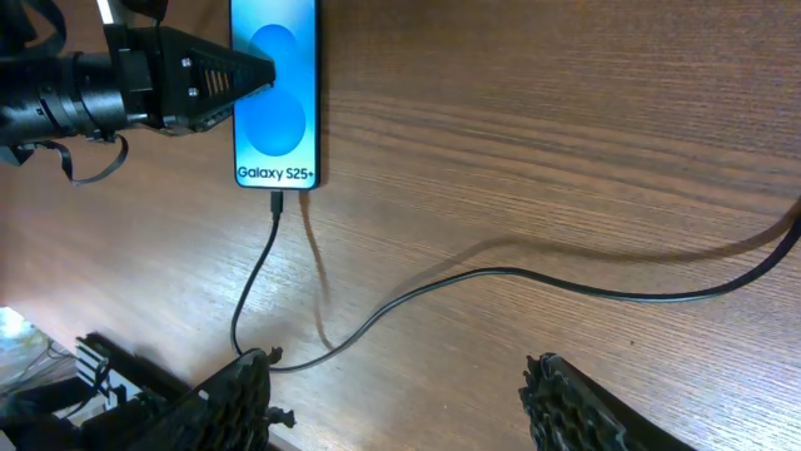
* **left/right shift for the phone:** left: 10 cm
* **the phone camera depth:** 34 cm
